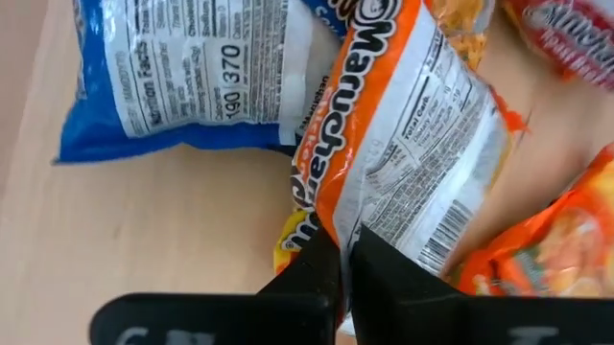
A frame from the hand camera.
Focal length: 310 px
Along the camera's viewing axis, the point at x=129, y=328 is 36mm out.
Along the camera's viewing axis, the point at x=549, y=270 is 167mm out.
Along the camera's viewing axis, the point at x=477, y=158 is 122mm out.
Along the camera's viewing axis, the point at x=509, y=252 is 168mm out.
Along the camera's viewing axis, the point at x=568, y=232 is 172mm out.
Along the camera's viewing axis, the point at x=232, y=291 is 144mm out.
